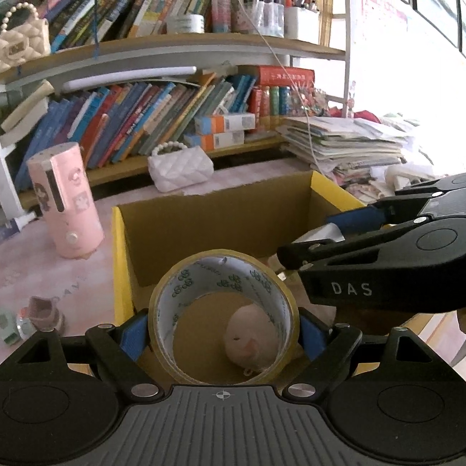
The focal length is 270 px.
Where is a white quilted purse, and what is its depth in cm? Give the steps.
Location: (180, 170)
Edge pixels: (148, 172), (207, 155)
Apparent span = sqrt((207 - 148)^2 + (172 - 155)^2) = 61 px
Physical span ≈ 12.7 cm
Distance from the camera = focal length * physical span / apparent span = 270 * 12.7 / 61 = 56.2 cm
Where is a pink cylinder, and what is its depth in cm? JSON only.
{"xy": [64, 207], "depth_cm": 31.7}
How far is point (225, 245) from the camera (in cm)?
32.5
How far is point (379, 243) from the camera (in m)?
0.111
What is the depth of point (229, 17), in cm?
45.7
